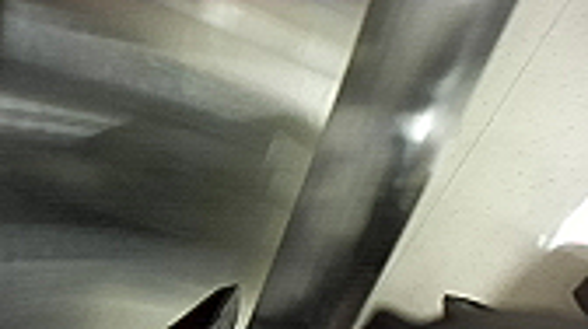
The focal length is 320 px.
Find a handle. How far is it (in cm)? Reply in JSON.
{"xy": [369, 176], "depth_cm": 12.8}
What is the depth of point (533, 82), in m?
0.659
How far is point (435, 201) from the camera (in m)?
0.783
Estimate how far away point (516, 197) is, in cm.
68.6
